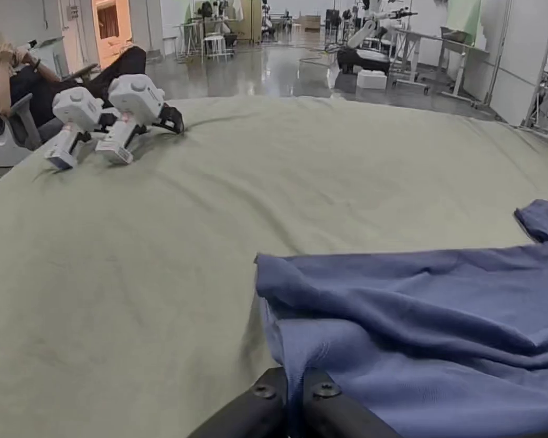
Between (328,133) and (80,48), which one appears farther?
(80,48)

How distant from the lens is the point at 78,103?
604mm

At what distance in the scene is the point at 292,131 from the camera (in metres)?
0.691

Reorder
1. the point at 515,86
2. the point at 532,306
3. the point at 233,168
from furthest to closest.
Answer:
1. the point at 515,86
2. the point at 233,168
3. the point at 532,306

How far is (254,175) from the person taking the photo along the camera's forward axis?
0.523 m

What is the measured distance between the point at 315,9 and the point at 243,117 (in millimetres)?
6888

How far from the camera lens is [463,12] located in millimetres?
2627

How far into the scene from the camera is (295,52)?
5126mm

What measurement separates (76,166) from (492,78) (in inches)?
153.42

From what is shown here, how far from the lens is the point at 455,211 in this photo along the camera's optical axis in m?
0.435

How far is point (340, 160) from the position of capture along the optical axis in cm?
56.8

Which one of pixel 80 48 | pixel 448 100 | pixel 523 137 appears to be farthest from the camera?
pixel 80 48

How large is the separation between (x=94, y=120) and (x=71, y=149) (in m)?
0.100

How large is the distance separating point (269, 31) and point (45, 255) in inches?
292.40

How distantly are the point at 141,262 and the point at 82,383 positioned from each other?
172mm

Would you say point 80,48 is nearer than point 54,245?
No

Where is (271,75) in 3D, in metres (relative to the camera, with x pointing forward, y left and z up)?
(3.718, 0.051, 1.937)

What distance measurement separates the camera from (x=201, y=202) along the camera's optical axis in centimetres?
46.2

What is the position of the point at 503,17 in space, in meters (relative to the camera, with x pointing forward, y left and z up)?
(2.111, -2.445, 2.321)

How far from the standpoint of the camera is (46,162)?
0.661 metres

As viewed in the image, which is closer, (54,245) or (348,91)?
(54,245)

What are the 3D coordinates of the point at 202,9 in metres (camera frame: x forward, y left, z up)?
(4.850, 1.456, 4.137)

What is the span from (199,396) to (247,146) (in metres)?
0.504
